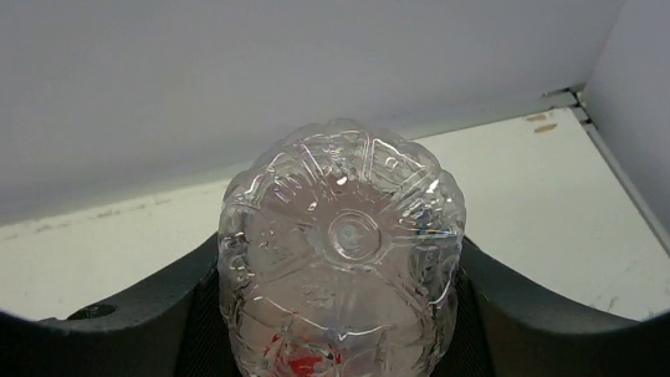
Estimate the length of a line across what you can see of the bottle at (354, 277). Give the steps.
Real size ≈ 4.7 cm
Edges: (219, 264), (454, 287)
Size in pixels = √((454 - 219)² + (287 - 264)²) = 236 px
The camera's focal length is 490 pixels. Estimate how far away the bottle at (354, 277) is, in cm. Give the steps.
Depth = focal length · real size / size in pixels = 490 · 4.7 / 236 = 9.8 cm
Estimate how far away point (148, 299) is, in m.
0.08
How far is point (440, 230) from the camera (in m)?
0.10
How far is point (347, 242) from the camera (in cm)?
9.7
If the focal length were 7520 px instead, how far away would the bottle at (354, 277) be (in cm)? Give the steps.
Depth = focal length · real size / size in pixels = 7520 · 4.7 / 236 = 149.8 cm
